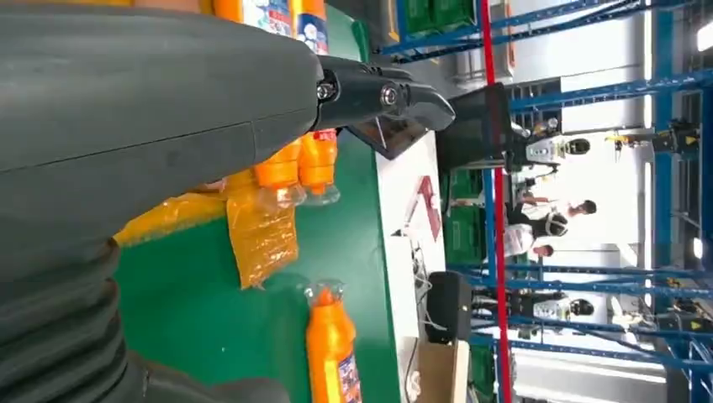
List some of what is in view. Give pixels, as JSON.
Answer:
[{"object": "sheet", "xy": [261, 231]}]

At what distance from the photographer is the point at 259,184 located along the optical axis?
44.5 centimetres
